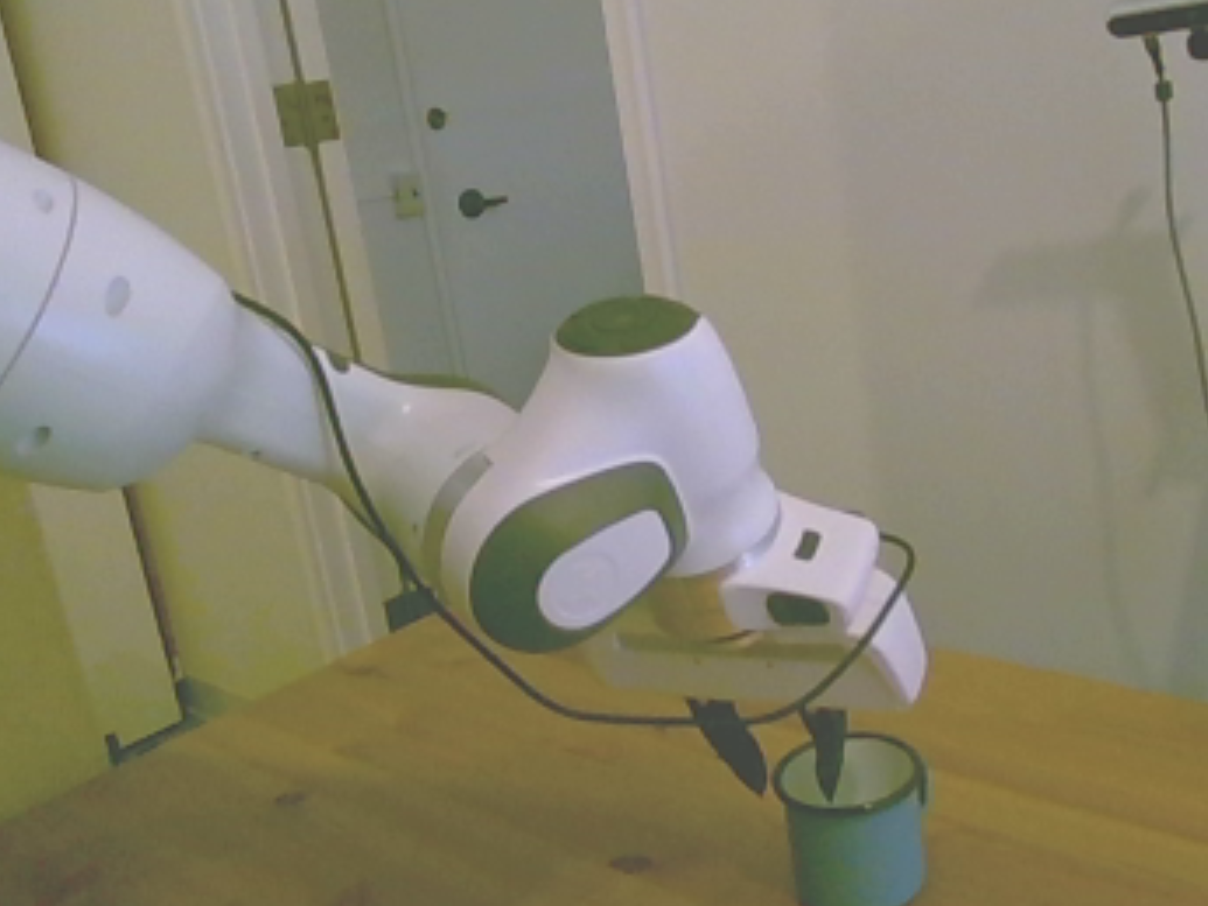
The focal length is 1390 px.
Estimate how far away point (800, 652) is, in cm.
75.2
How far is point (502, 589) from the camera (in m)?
0.619
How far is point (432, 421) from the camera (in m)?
0.692
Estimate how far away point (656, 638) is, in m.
0.786
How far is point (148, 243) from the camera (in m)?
0.493
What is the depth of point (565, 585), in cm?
62.8
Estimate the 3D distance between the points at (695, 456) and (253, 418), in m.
0.203
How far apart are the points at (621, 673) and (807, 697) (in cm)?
11.3
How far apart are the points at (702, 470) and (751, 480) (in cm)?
3.9
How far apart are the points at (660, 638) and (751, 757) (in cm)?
11.0
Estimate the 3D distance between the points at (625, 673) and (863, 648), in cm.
15.8
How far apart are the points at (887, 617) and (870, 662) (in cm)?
3.0
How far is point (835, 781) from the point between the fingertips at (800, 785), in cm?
3.6
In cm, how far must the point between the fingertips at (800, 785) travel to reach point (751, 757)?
4.0
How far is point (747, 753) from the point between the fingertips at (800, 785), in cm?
4.6
